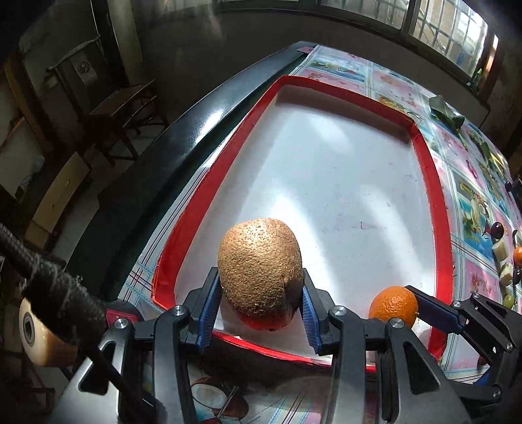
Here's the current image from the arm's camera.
[request] Depth comparison between the red-rimmed white tray seen at (x=321, y=158) and the small orange seen at (x=395, y=301): which is farther?
[reply] the red-rimmed white tray
[request] Tell me the distance from the camera to the brown kiwi seen at (x=260, y=264). (Unit: m) Round it.
[reply] 0.09 m
[request] How far is the red-rimmed white tray seen at (x=321, y=158) away from the small orange seen at (x=395, y=301), in m? Round it.
[reply] 0.14 m
[request] Judging by the image, how wide do you think the brown kiwi seen at (x=260, y=264) is, in m? Round it.
[reply] 0.04 m
